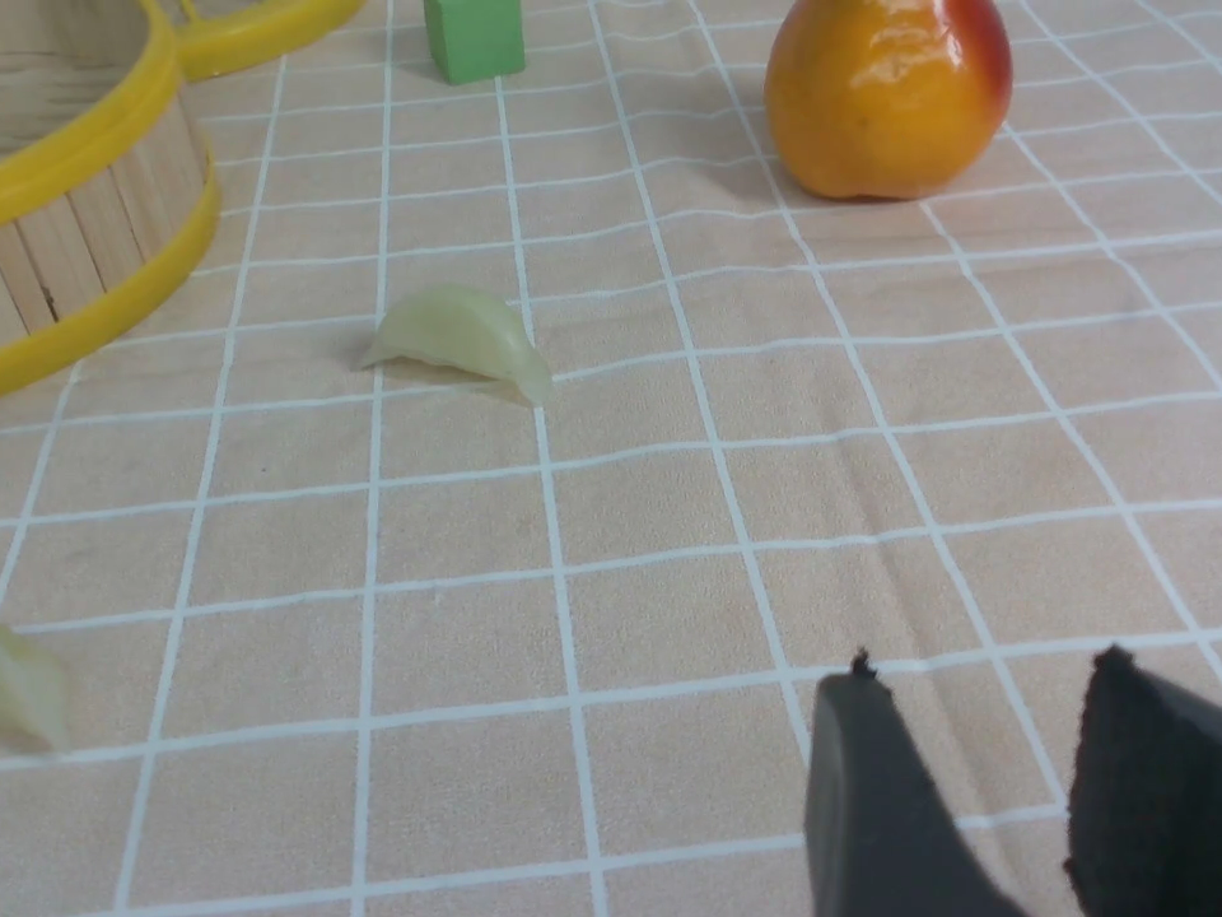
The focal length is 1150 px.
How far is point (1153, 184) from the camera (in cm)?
41.4
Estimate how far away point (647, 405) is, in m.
0.341
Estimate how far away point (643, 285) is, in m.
0.387
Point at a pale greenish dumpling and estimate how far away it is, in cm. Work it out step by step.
Pixel: (449, 326)
Edge pixels: (382, 321), (540, 354)
Span in pixels = √((540 - 382)² + (354 - 321)²) = 161 px
Physical span ≈ 5.1 cm
Depth = focal length × physical span / span in pixels = 1150 × 5.1 / 161 = 36.4 cm
